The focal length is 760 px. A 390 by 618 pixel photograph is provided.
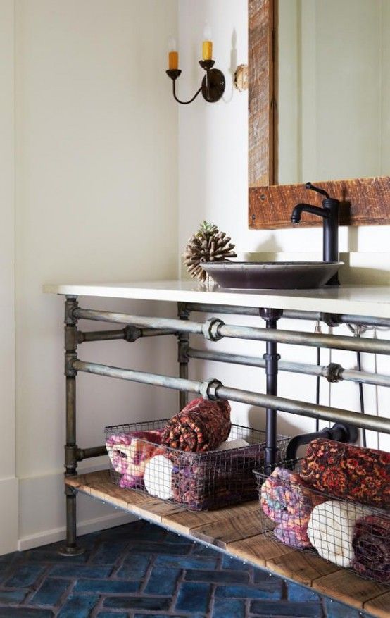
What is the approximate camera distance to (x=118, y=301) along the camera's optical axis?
2.68m

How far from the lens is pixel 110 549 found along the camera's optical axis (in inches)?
96.7

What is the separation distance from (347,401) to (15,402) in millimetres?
1041

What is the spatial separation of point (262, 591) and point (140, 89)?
1.71 meters

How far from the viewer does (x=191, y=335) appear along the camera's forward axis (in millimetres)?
2801

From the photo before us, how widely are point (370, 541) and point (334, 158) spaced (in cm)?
110

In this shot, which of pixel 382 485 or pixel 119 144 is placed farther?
pixel 119 144

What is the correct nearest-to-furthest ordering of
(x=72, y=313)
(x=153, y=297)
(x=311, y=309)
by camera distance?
(x=311, y=309) → (x=153, y=297) → (x=72, y=313)

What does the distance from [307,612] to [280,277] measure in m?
0.90

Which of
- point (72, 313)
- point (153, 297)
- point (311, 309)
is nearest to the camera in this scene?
point (311, 309)

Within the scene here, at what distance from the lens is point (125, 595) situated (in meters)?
2.10

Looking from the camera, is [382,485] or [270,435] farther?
[270,435]

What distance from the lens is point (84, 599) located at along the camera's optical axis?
208 cm

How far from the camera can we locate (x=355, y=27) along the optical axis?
2143 millimetres

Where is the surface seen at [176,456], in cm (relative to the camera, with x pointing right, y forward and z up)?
(-5, 208, -40)

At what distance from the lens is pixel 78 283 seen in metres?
2.56

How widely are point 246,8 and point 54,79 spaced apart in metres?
0.67

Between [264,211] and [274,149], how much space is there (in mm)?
193

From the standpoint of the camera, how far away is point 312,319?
7.02 ft

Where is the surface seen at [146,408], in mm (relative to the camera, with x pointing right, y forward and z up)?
(-179, 2777, -363)

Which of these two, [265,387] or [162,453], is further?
[265,387]

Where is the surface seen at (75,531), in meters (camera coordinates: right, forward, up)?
(-0.38, 2.45, -0.72)

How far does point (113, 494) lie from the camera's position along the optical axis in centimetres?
220
